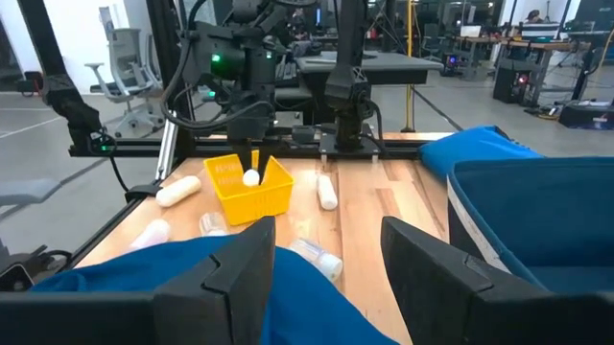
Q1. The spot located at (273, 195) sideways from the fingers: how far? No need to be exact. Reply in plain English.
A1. Around 6cm left.

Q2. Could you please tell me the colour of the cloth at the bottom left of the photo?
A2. The cloth is blue.

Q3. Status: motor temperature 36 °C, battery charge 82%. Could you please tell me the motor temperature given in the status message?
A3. The motor temperature is 36 °C.

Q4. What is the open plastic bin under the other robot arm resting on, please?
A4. A wooden tabletop.

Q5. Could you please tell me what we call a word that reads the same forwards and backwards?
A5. It is called a palindrome.

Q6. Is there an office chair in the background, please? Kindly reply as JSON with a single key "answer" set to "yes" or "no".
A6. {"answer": "yes"}

